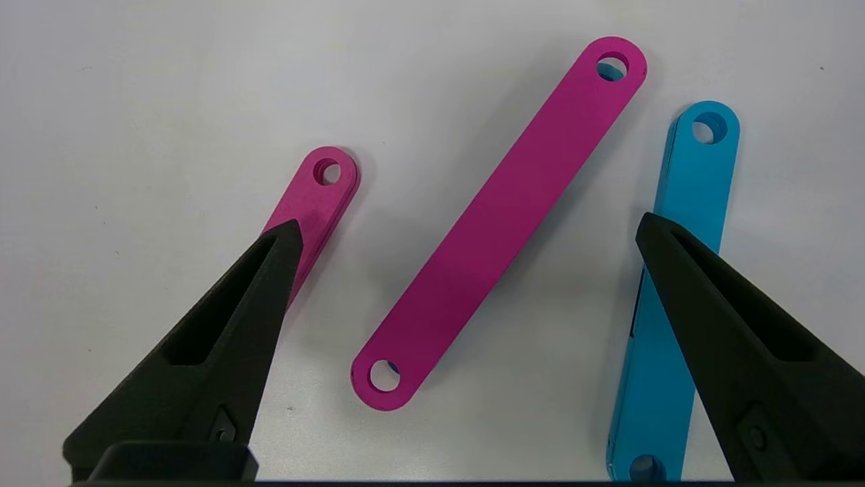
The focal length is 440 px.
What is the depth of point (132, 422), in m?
0.07
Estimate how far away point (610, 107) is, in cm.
12.9
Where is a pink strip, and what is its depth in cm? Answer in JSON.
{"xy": [467, 264], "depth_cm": 12.8}
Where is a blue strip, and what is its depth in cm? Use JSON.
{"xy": [656, 384], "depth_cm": 12.4}
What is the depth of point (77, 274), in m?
0.15
